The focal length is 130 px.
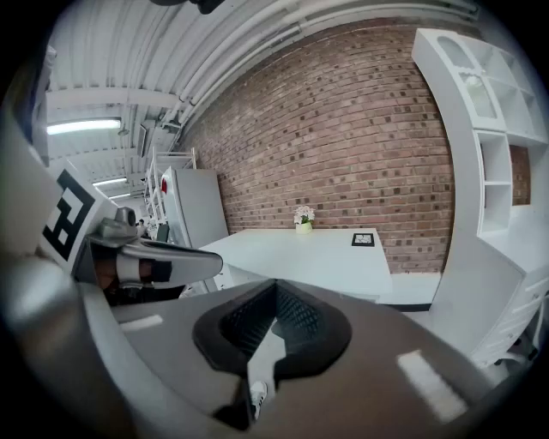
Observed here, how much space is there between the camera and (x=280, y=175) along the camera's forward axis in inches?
41.75

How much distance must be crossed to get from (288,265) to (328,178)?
2.153 ft

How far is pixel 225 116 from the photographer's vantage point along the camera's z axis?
4.124 ft

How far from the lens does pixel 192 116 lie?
1.59 meters

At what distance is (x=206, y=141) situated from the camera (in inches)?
61.25

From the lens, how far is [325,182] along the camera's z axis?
0.88m

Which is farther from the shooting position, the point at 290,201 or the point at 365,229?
the point at 290,201

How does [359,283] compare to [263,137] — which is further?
[263,137]

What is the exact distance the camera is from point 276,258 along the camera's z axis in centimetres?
63.1

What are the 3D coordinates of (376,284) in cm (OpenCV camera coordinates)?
(30.4, 20.6, 31.3)

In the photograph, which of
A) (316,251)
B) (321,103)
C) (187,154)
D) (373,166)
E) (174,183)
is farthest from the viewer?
(187,154)

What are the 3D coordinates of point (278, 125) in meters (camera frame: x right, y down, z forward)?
(0.014, -0.768, 0.957)

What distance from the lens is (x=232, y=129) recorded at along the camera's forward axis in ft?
4.07

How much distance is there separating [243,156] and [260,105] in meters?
0.53

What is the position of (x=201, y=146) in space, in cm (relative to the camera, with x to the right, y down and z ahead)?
(-113.8, -106.8, 165.1)

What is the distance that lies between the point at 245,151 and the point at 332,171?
2.830ft

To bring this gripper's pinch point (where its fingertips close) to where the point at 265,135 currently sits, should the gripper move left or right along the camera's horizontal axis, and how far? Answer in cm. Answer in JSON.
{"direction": "left", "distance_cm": 9.3}

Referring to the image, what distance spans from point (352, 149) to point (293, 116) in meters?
0.53

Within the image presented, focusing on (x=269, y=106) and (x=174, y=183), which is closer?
(x=269, y=106)

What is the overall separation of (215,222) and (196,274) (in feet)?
4.75

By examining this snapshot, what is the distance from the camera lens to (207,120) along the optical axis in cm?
146.3

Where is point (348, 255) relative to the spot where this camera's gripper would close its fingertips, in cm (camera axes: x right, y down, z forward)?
(32.3, 11.5, 40.8)

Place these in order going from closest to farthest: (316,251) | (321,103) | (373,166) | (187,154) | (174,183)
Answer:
(316,251) → (373,166) → (321,103) → (174,183) → (187,154)

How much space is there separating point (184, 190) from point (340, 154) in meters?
1.40

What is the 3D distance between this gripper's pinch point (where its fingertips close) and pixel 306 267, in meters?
0.45

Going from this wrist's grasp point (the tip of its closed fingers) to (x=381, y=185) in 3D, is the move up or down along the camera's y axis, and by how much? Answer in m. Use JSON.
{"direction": "up", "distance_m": 0.252}

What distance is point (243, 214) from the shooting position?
1.42 meters
